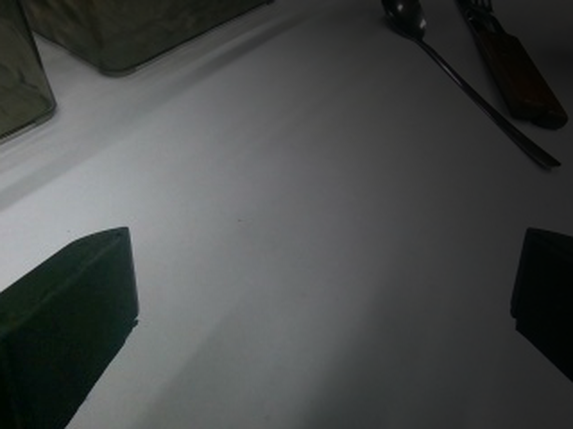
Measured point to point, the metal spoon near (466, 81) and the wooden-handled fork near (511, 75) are 2.5 cm apart.
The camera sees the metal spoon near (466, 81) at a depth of 25.0 cm.
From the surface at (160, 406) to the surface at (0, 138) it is 12.9 cm.
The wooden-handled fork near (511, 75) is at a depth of 23.8 cm.
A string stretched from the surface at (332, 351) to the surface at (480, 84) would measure 20.9 cm.
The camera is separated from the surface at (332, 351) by 12.8 cm.
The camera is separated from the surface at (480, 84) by 24.9 cm.
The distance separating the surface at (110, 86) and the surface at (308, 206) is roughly 11.9 cm.
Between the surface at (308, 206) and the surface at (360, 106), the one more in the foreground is the surface at (308, 206).
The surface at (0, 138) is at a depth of 16.0 cm.
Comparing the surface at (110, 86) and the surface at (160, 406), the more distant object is the surface at (110, 86).
